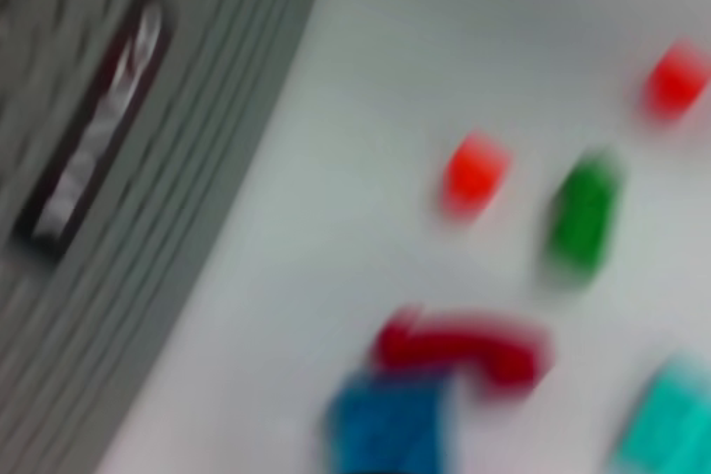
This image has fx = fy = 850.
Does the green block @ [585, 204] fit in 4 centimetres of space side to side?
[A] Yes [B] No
A
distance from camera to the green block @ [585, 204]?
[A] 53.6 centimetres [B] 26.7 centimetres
B
